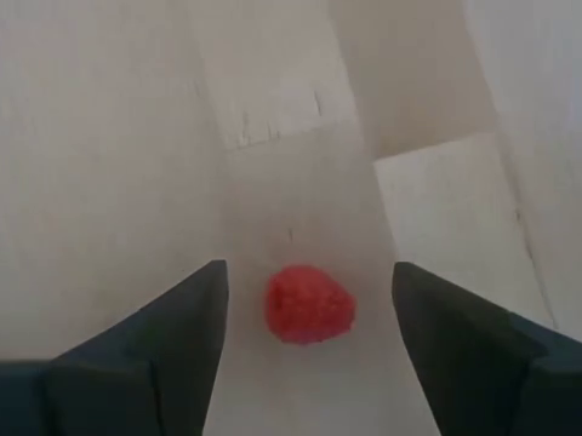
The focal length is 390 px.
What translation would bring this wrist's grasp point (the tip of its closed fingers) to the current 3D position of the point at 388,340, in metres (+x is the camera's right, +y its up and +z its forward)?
(0.024, -0.021, 0.016)

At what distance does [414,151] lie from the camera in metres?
0.135

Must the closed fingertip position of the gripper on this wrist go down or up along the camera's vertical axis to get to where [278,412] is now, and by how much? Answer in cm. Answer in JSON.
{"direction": "down", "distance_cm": 4.1}

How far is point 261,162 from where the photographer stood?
0.427 feet

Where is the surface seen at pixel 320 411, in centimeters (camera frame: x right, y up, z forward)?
(0.9, -5.9, 12.1)

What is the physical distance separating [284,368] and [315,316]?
0.021 metres

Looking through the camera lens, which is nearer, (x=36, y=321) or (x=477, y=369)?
(x=477, y=369)

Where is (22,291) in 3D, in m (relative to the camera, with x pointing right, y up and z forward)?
(-0.083, -0.023, 0.118)

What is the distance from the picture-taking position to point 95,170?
0.412 feet

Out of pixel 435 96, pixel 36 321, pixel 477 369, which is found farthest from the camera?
pixel 435 96

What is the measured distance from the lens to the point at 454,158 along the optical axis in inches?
5.34

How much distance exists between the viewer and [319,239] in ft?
0.421

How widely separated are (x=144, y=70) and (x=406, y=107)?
90 mm

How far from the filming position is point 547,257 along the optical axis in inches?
5.24

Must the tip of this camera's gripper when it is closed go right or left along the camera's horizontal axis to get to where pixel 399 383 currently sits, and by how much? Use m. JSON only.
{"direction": "right", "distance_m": 0.027}

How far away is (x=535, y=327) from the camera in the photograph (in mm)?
70

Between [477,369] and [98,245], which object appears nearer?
[477,369]

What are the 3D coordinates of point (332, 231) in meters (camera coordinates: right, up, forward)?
(0.013, -0.004, 0.129)

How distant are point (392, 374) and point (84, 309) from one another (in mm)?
98

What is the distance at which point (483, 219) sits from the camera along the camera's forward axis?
13.3 centimetres

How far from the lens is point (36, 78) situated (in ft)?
0.420

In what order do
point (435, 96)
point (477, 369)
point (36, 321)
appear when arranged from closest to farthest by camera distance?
point (477, 369) → point (36, 321) → point (435, 96)

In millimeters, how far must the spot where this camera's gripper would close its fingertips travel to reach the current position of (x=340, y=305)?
12

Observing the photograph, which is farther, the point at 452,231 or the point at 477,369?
the point at 452,231

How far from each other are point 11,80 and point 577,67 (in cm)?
19.7

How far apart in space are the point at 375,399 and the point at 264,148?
0.285ft

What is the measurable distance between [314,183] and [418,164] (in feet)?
0.119
